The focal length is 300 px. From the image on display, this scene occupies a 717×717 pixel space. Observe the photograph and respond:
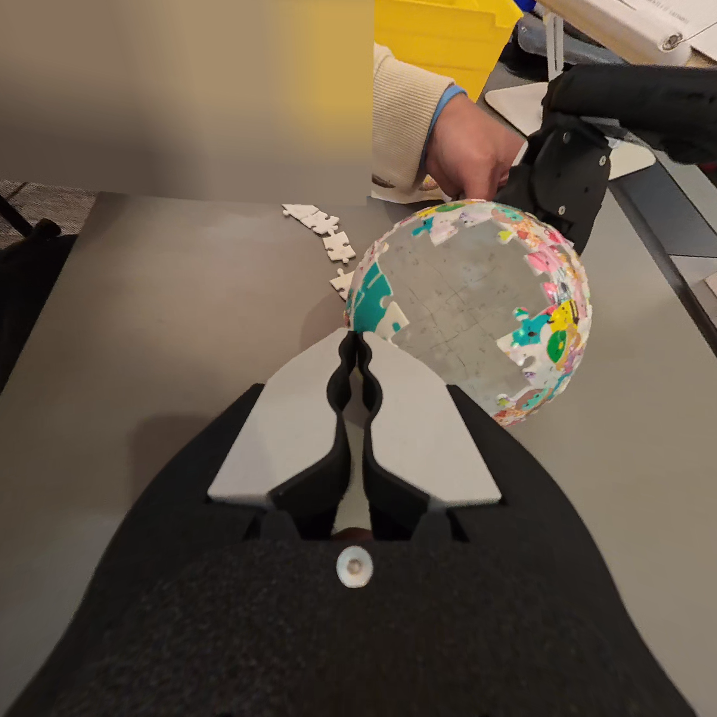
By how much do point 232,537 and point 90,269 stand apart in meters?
0.29

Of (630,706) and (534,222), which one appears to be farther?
(534,222)

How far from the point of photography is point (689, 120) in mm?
139

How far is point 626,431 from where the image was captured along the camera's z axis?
239 mm

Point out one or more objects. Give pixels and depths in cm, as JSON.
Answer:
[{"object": "puzzle ball", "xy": [465, 310], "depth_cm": 12.3}, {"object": "grey table", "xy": [194, 310], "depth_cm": 24.0}, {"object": "white stand", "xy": [516, 105], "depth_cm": 45.2}, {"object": "yellow bin", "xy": [438, 39], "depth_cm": 34.3}]

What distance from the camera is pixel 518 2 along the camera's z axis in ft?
1.98

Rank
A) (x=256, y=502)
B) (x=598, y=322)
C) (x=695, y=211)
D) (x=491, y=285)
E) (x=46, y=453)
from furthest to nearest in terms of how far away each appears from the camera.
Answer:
(x=695, y=211)
(x=598, y=322)
(x=46, y=453)
(x=491, y=285)
(x=256, y=502)

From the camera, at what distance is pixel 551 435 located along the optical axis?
230mm

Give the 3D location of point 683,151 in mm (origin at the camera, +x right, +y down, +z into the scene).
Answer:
(167, -106, 154)

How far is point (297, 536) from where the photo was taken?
5.7 centimetres

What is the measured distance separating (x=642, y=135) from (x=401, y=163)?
17.7 cm

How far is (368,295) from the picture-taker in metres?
0.14

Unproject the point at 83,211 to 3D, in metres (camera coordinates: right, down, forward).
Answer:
(-1.029, -0.548, 1.124)

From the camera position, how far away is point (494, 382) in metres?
0.12

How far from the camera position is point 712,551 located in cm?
20.6

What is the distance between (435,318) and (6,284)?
39.8 centimetres

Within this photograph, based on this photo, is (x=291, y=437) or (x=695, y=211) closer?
(x=291, y=437)

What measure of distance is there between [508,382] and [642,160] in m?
0.54
